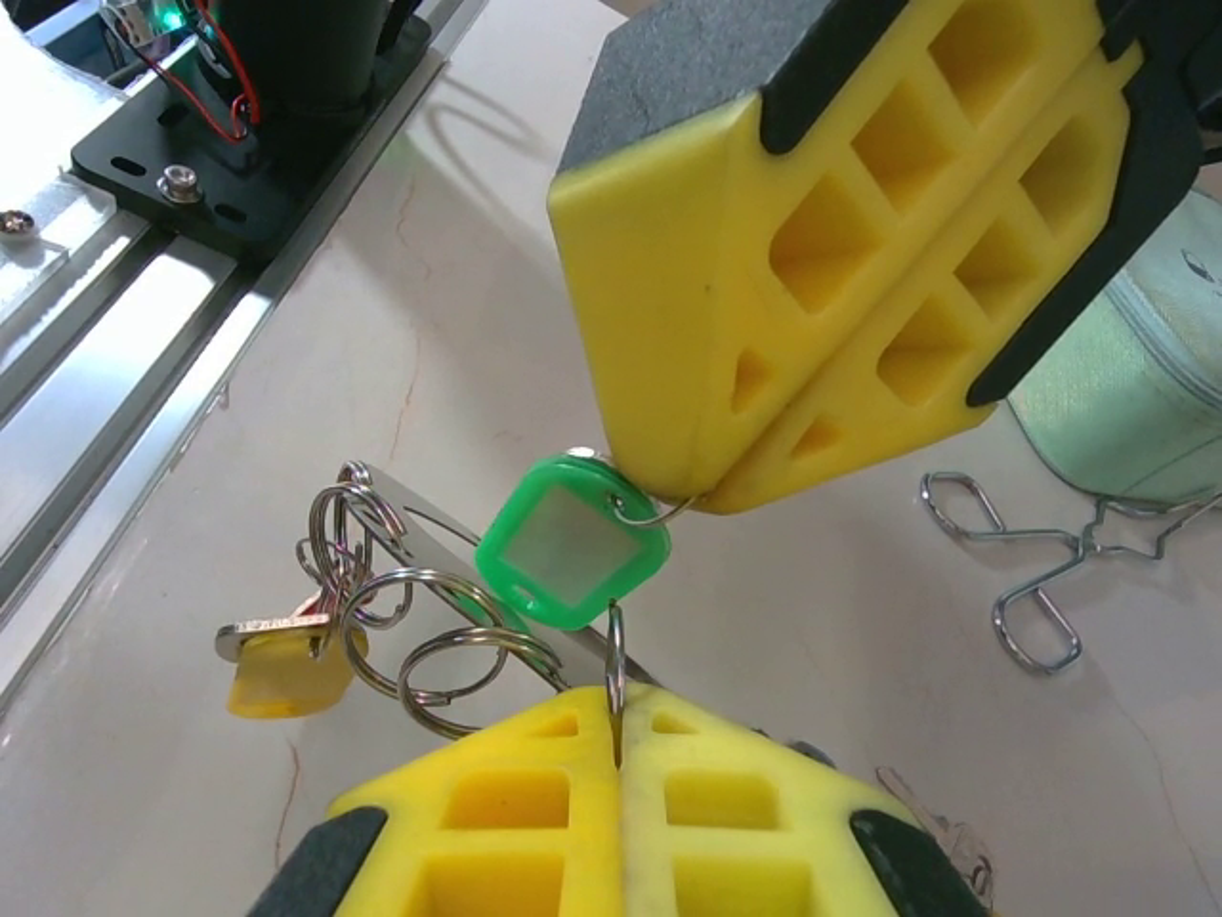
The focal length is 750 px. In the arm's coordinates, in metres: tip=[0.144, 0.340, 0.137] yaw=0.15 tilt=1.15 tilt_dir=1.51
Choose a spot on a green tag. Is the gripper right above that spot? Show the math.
Green tag: at (569, 554)
Spot straight below the gripper: (392, 862)
Offset right in the picture: about -0.010 m, after correcting for the viewing angle (in raw pixels, the point is right of the landing spot)
Offset up in the picture: about 0.019 m
Picture right, in the arm's axes = (cos(yaw), sin(yaw)) = (cos(0.15), sin(0.15)) = (0.989, 0.149)
Picture up, in the arm's axes = (-sin(yaw), cos(yaw)) = (-0.149, 0.989)
Move = offset right * picture right + offset up * picture up = -0.010 * (0.989, 0.149) + 0.019 * (-0.149, 0.989) = (-0.013, 0.017) m
New position = tip + move = (0.144, 0.340) + (-0.013, 0.017) = (0.131, 0.357) m
Distance to move = sqrt((-0.013)^2 + 0.017^2) = 0.021 m
Lined up (within 0.02 m)? 0.021 >= 0.02, so no
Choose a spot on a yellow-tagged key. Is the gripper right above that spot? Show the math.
Yellow-tagged key: at (287, 669)
Spot straight below the gripper: (392, 862)
Offset right in the picture: about -0.038 m
Offset up in the picture: about 0.024 m
Picture right, in the arm's axes = (cos(yaw), sin(yaw)) = (cos(0.15), sin(0.15)) = (0.989, 0.149)
Picture up, in the arm's axes = (-sin(yaw), cos(yaw)) = (-0.149, 0.989)
Move = offset right * picture right + offset up * picture up = -0.038 * (0.989, 0.149) + 0.024 * (-0.149, 0.989) = (-0.041, 0.018) m
New position = tip + move = (0.144, 0.340) + (-0.041, 0.018) = (0.103, 0.358) m
Distance to move = sqrt((-0.041)^2 + 0.018^2) = 0.045 m
Lined up (within 0.02 m)? 0.045 >= 0.02, so no
